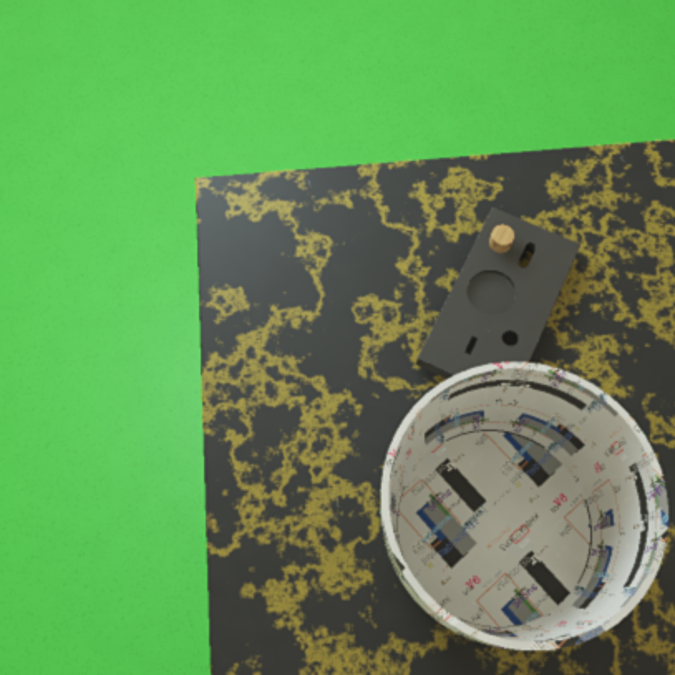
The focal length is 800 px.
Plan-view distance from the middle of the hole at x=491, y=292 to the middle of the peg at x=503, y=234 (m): 0.052
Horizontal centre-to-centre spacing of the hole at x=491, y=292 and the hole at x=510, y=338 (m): 0.047
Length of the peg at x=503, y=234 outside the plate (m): 0.016
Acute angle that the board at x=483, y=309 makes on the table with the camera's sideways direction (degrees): 63
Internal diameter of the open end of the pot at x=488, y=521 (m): 0.186
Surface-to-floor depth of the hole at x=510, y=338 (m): 0.013
